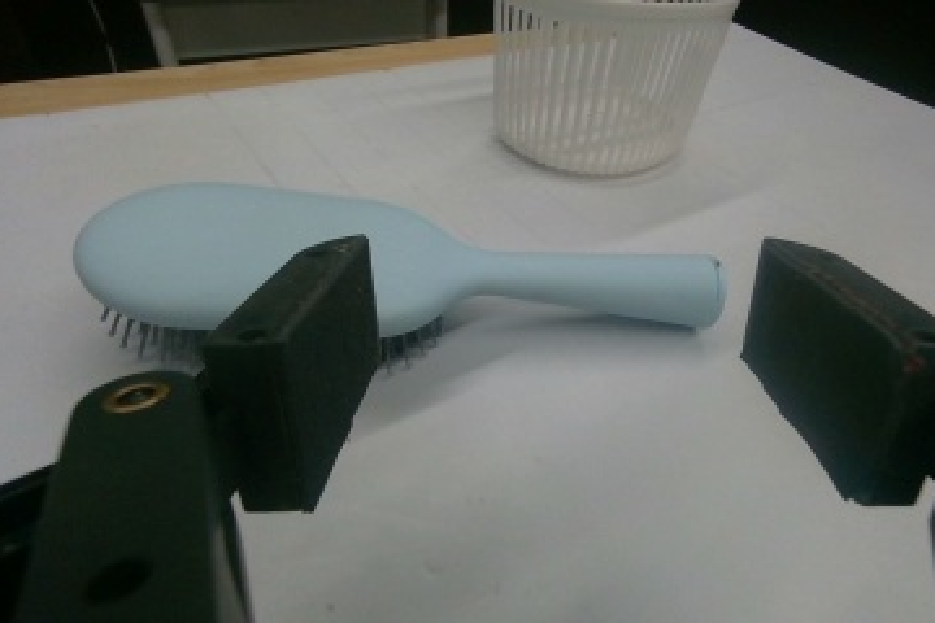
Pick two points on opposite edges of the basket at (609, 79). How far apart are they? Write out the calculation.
Real size ≈ 12.0 cm
Opposite edges: (494, 88), (705, 88)
Size in the image = 705 − 494 = 211 px
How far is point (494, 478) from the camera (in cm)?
17.8
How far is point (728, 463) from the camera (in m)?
0.194
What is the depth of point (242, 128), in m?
0.321
